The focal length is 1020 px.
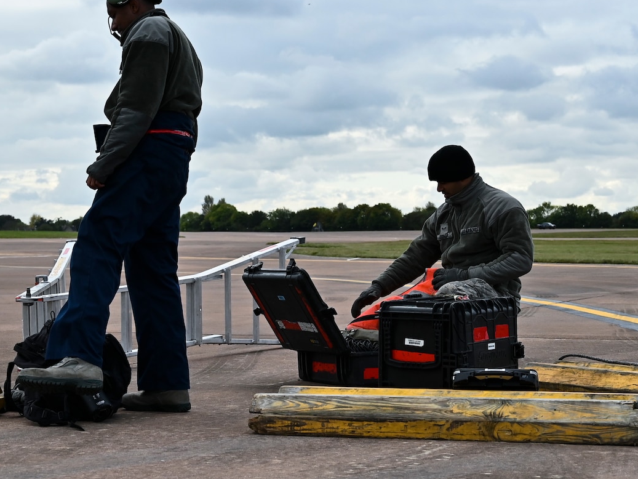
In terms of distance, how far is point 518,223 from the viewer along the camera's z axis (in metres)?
6.19

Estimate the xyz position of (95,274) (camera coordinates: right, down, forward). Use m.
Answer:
(-1.08, 0.17, 4.89)

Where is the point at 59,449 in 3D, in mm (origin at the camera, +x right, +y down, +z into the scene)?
(-1097, 891, 4295)

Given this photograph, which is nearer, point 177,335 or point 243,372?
point 177,335

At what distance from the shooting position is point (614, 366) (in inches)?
267

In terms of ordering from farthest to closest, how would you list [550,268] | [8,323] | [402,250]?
[402,250] → [550,268] → [8,323]

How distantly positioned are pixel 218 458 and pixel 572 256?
26518mm

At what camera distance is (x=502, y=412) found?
14.4ft

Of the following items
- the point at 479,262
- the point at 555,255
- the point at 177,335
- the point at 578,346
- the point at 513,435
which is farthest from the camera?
the point at 555,255

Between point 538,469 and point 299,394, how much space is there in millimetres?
1304

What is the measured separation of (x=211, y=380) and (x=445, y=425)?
2924mm

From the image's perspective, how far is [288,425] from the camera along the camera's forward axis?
4606 mm

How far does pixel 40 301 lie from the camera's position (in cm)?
671

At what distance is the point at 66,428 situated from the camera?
4.88m

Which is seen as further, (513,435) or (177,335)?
(177,335)

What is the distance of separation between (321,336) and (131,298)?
1199mm

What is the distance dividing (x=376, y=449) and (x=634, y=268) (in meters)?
18.7

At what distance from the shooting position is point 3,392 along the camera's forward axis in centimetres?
539

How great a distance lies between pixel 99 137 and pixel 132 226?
0.56 metres

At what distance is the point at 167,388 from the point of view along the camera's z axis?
539 centimetres

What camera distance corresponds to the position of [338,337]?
20.0 feet

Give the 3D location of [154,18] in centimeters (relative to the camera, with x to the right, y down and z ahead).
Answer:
(-84, -112, 515)

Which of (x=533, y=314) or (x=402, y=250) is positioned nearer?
(x=533, y=314)
